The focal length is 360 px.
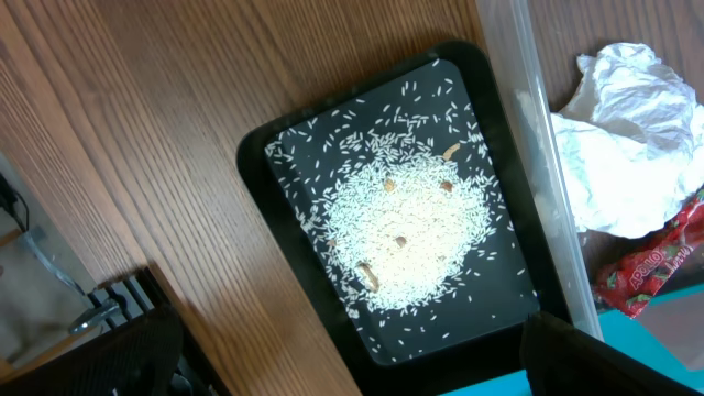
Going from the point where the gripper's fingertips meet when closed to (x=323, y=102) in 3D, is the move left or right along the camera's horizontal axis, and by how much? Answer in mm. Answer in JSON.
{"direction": "left", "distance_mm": 22}

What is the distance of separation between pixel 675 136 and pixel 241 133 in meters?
0.30

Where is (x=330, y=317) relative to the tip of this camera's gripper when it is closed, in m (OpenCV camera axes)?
(-0.021, 0.077, 0.240)

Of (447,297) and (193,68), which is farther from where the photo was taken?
(447,297)

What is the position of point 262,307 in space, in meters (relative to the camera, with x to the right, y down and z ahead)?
(-0.088, 0.105, 0.346)

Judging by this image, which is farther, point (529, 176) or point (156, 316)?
point (529, 176)

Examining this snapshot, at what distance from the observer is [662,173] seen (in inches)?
8.75

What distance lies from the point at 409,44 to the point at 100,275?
351 mm

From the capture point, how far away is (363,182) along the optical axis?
0.30m

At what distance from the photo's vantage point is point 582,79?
0.25 metres

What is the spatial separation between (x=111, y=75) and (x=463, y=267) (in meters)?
0.34

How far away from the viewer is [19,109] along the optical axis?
0.30 m

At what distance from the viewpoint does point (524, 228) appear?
0.990ft

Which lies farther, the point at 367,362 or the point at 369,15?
the point at 367,362

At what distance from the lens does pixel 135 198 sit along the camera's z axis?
0.32 metres

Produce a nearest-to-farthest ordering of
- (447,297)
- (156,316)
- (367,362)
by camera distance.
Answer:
(156,316) → (447,297) → (367,362)

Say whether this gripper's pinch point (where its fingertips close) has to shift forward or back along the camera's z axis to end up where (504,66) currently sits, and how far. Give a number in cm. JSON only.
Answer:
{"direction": "forward", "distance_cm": 13.9}

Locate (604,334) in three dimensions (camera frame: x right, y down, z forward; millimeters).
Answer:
(222, 120, 312)

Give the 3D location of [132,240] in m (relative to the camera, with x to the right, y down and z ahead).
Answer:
(-0.205, 0.038, 0.330)

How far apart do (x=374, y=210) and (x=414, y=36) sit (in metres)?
0.14

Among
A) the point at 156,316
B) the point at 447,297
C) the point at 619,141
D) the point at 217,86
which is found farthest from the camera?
the point at 447,297

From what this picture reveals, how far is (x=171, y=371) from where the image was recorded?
91mm

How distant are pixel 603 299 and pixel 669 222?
0.08m

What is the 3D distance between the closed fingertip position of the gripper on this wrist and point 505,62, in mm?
208

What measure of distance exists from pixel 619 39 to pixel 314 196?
0.26 metres

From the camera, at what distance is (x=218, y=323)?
0.35 m

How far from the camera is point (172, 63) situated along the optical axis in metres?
0.28
